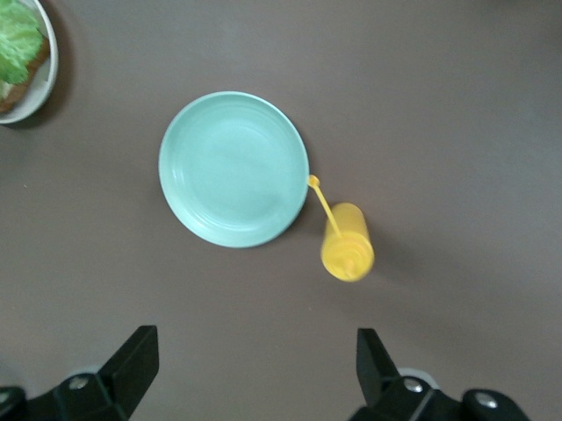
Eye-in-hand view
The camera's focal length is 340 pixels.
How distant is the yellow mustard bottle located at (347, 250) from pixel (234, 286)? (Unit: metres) roughly 0.243 m
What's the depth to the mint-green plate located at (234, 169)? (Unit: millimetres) 454 mm or so.
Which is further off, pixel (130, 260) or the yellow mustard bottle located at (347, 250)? It would be pixel (130, 260).
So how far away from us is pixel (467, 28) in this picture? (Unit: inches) 15.0 in, roughly.
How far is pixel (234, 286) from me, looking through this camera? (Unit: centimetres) 49.9 cm, roughly.
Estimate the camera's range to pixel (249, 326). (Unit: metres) I'd estimate 0.509 m.
